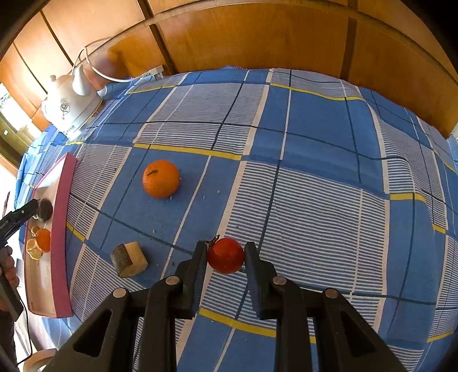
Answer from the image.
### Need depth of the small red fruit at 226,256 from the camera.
The small red fruit at 226,256 sits about 4 in away.

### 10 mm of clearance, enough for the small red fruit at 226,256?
Nope

